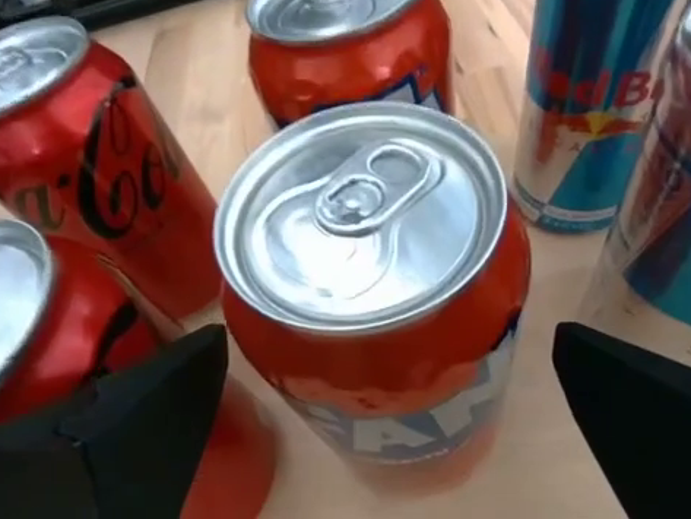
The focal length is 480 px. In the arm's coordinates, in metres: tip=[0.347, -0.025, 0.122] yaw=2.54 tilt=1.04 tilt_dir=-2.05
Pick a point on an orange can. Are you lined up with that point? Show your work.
Orange can: at (370, 287)
Where the gripper would land if lowered straight down: (395, 340)
Gap right in the image ≈ -0.001 m
Gap up in the image ≈ -0.006 m (measured parallel to the ground, though from here the point appears above the landing spot)
Image right, in the arm's axes = (cos(yaw), sin(yaw)) = (cos(2.54), sin(2.54)) = (-0.824, 0.566)
Image up, in the arm's axes = (-sin(yaw), cos(yaw)) = (-0.566, -0.824)
Move = gap right × image right + gap up × image up = -0.001 × (-0.824, 0.566) + (-0.006) × (-0.566, -0.824) = (0.004, 0.004) m
Goal = tip + move = (0.347, -0.025) + (0.004, 0.004) = (0.351, -0.021) m
Length of the move = √(0.004² + 0.004²) = 0.006 m
Lined up (within 0.02 m)? 0.006 < 0.02, so yes
